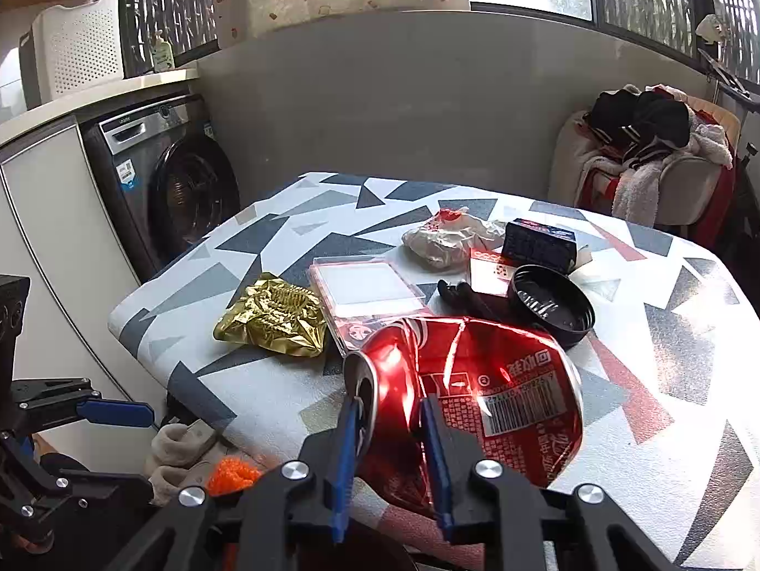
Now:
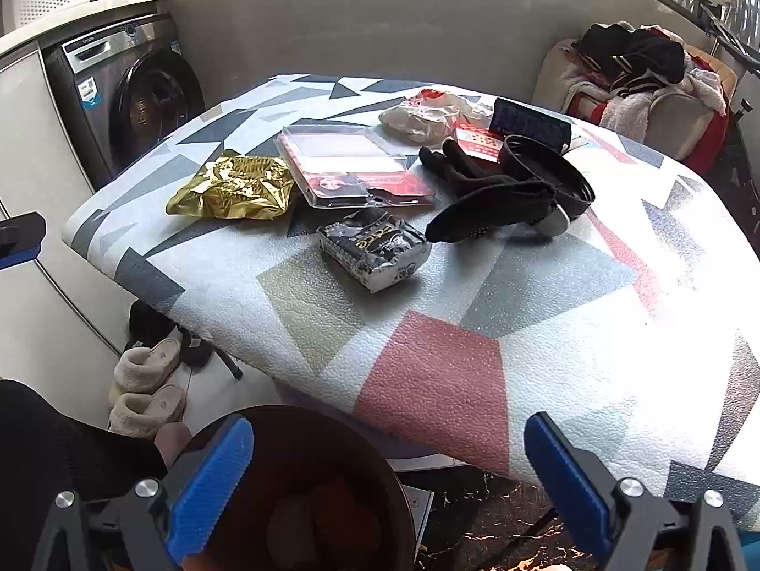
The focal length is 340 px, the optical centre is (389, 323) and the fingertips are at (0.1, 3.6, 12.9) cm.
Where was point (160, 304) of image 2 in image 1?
[213, 423]
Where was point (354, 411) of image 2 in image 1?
[378, 528]
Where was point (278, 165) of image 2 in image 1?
[312, 303]
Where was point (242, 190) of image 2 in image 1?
[281, 325]
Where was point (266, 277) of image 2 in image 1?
[307, 413]
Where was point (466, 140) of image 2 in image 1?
[480, 268]
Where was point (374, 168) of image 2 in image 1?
[397, 310]
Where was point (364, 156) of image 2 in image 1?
[388, 299]
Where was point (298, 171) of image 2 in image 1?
[330, 315]
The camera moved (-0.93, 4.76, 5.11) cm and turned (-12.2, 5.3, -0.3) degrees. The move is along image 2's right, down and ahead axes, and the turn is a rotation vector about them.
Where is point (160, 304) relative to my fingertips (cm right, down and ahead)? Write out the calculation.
In image 1: (213, 423)
Lens distortion: too large to triangulate
Estimated depth ≈ 21.9 cm
Right of the camera ≈ -17.7 cm
Down from the camera ≈ -1.5 cm
Offset = (right, down, depth) − fingertips = (-17.7, -1.5, 21.9) − (0.1, 3.6, 12.9) = (-17.8, -5.1, 9.0) cm
Between the fingers? no
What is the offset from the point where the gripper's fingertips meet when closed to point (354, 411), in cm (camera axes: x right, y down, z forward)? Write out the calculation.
In image 1: (378, 528)
Lens distortion: too large to triangulate
Estimated depth ≈ 17.5 cm
Right of the camera ≈ -1.8 cm
Down from the camera ≈ 4.7 cm
Offset = (right, down, depth) − fingertips = (-1.8, 4.7, 17.5) − (0.1, 3.6, 12.9) = (-1.9, 1.1, 4.6) cm
Between the fingers? no
